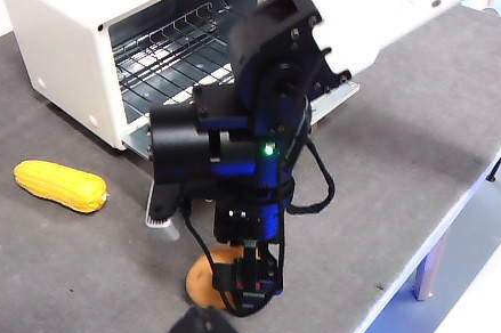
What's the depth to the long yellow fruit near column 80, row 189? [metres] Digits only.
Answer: 0.603
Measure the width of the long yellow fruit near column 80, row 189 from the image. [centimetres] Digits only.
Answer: 4.3
